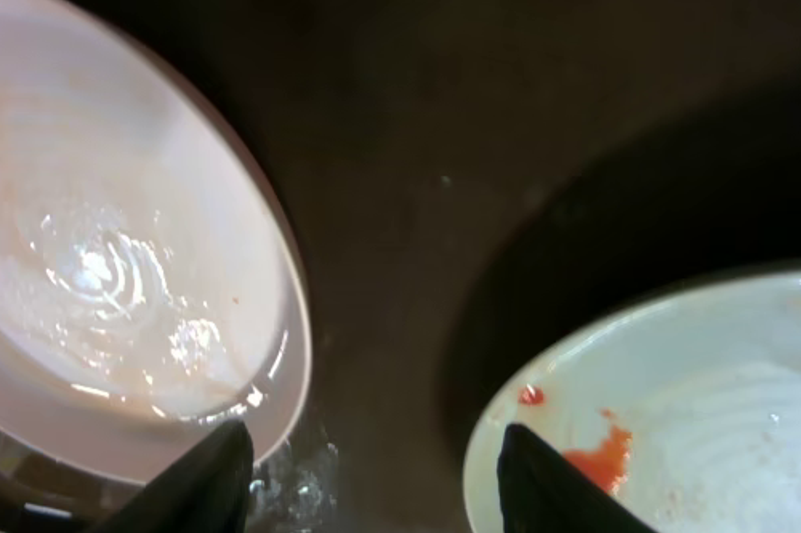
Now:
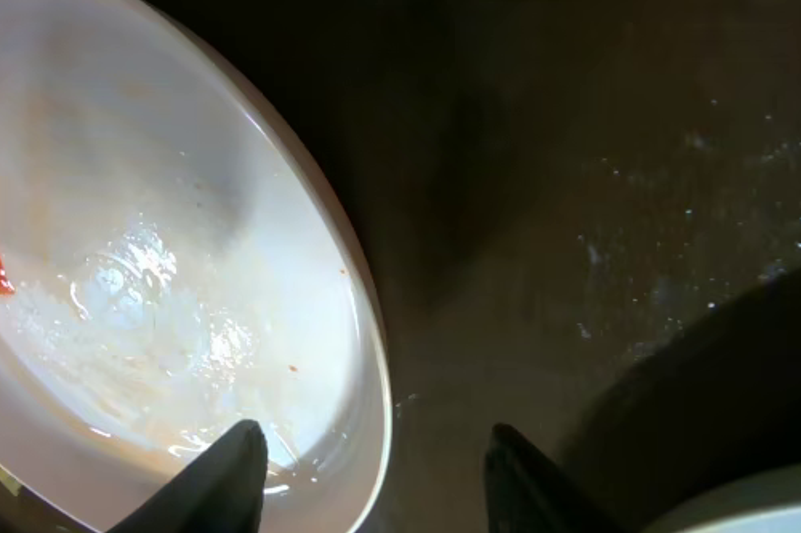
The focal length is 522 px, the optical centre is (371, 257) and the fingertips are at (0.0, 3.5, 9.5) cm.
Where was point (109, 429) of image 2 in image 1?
[89, 383]
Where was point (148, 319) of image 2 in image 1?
[111, 276]
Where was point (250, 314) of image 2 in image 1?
[194, 258]
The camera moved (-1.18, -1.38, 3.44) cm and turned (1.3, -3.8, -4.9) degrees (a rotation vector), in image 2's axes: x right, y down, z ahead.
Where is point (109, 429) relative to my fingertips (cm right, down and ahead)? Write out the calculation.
Same point in image 1: (89, 383)
Lens distortion: small
Without the rotation = (89, 383) rotated by (-1.3, 3.8, 4.9) degrees = (121, 369)
Shift in y = 369 - 429 = -60 px
Pixels from centre = 369 - 257 = 112 px
Depth = (focal length × move down - pixels from centre × move ahead) / shift = (522 × (-1.38) - 112 × 3.44) / (-60) = (-720.36 - 385.28) / (-60) = -1105.64 / (-60) = 18.4 cm
Right of the camera = (x - centre x) × depth / focal length = (109 - 371) × 18.4 / 522 = -9.2 cm
Down from the camera = (y - centre y) × depth / focal length = (429 - 257) × 18.4 / 522 = 6.1 cm
From the fingertips = (right, down, depth) - fingertips = (-9.2, 6.1, 18.4) - (0.0, 3.5, 9.5) = (-9.2, 2.6, 8.9) cm
Between the fingers? no
